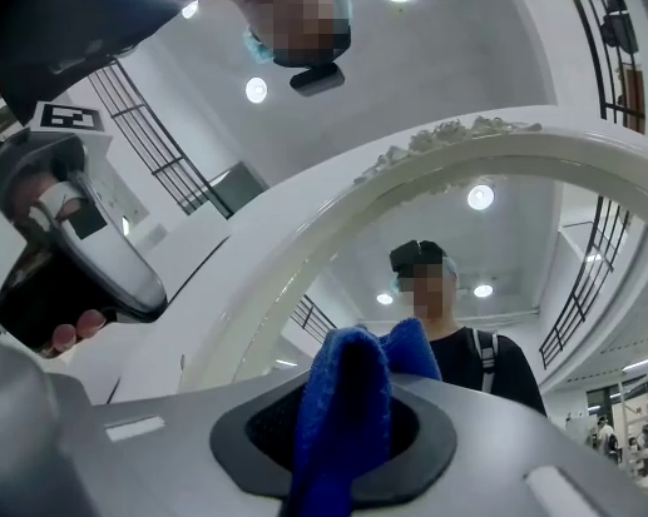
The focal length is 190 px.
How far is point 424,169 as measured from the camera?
0.274 m

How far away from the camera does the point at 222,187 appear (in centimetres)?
372.0

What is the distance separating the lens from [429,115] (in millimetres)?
2662

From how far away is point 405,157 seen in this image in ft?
0.919

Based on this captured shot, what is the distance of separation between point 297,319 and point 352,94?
492.6cm

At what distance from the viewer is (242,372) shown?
0.176 m

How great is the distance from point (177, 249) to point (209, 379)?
103.8 centimetres

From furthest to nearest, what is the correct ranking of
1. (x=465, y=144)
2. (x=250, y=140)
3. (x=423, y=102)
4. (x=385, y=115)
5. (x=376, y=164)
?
(x=250, y=140) → (x=385, y=115) → (x=423, y=102) → (x=376, y=164) → (x=465, y=144)

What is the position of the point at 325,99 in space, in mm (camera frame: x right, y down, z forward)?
(-16, -3014, 3018)

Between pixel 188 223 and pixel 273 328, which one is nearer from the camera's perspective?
pixel 273 328

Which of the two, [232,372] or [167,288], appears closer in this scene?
[232,372]

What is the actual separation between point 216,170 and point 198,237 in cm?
354.2

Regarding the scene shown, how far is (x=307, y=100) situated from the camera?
122.34 inches

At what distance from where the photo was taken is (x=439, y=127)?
0.254 meters

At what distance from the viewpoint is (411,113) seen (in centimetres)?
275.1

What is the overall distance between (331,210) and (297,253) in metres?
0.085

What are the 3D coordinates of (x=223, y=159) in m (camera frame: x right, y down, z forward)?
(-2.274, -2.241, 3.801)
